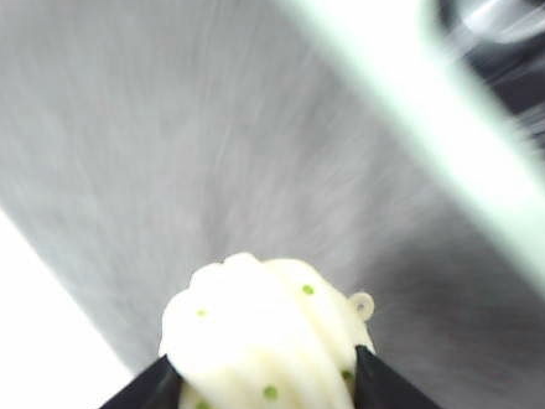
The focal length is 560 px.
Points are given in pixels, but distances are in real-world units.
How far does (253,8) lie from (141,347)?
0.155m

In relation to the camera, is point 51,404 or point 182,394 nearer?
point 182,394

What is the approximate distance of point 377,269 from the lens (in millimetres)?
231

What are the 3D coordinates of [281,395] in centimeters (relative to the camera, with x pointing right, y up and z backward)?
(0.2, -3.7, -10.8)

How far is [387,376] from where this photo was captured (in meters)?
0.103

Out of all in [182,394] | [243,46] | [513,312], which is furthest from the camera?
[243,46]

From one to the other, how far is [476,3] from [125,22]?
0.512 feet

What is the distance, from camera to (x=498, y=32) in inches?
6.47

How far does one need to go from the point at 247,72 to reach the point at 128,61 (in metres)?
0.055

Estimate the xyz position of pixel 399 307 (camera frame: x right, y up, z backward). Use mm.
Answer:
(52, -43, -229)

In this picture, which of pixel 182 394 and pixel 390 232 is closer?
pixel 182 394

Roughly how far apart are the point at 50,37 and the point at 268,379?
0.212 meters

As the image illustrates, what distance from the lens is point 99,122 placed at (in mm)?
252

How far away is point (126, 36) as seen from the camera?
25.4 cm

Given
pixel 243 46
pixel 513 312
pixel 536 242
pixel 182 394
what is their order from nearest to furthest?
pixel 182 394 < pixel 536 242 < pixel 513 312 < pixel 243 46

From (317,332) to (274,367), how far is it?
0.038ft

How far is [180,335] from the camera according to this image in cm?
11.5

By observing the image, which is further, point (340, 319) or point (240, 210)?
point (240, 210)

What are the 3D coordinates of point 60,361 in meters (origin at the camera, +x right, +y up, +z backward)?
(-0.094, -0.069, -0.243)

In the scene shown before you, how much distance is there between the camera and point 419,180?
232 millimetres

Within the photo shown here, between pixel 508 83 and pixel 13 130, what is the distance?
0.679 feet

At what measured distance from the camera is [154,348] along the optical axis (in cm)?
24.0

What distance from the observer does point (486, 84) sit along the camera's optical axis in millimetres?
177
